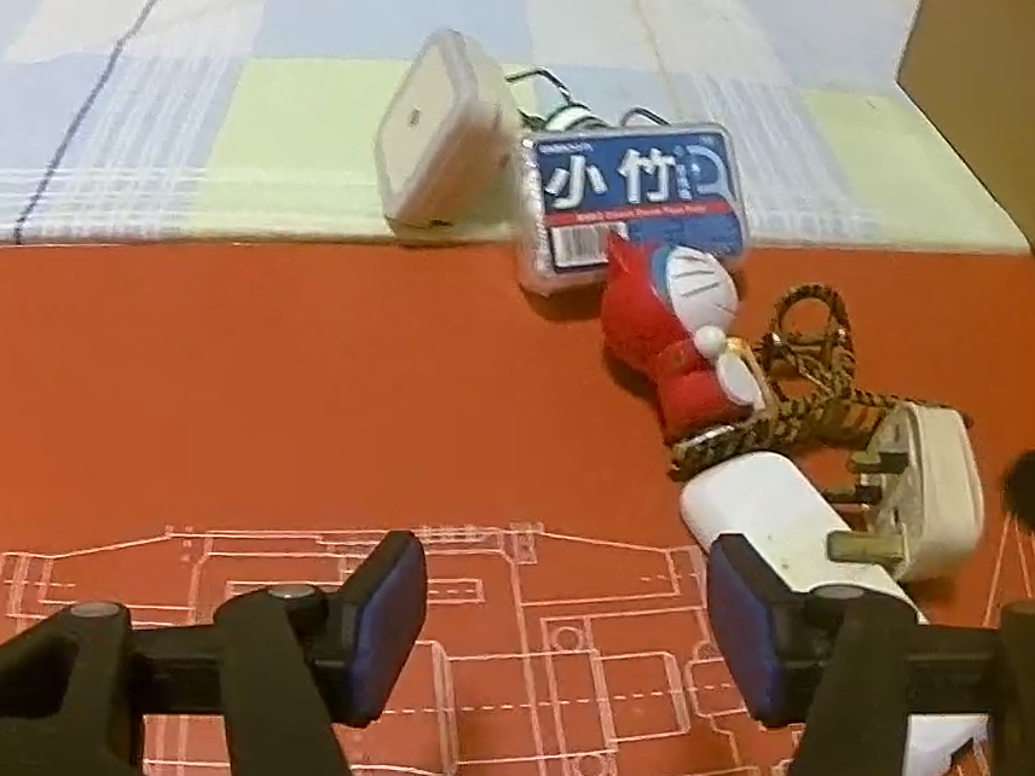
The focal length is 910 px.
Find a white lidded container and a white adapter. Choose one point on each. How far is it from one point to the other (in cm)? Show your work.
White lidded container: at (444, 139), depth ~ 31.3 cm
White adapter: at (788, 532), depth ~ 25.0 cm
Difference across the image ~ 16.5 cm
Depth difference = 31.3 - 25.0 = 6.3 cm
Total distance = sqrt(difference across the image**2 + depth difference**2) = sqrt(16.5**2 + 6.3**2) = 17.7 cm
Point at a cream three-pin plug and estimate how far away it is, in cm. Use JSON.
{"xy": [921, 496], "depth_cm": 23.5}
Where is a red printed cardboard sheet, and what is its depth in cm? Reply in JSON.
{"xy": [111, 411], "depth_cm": 26.4}
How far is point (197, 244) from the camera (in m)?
0.326
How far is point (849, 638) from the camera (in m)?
0.091
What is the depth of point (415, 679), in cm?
21.9
